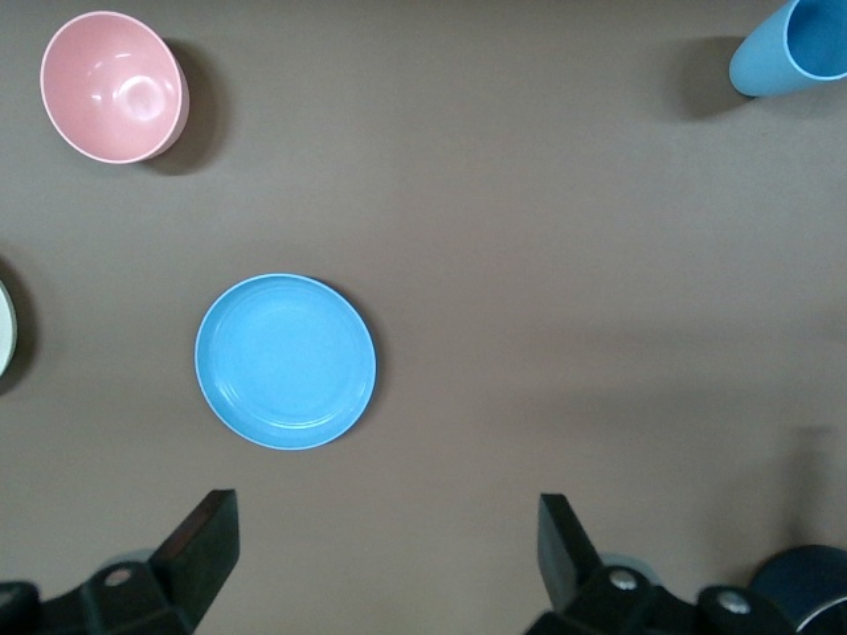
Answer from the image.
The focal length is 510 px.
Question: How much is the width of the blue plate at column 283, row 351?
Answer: 20.1 cm

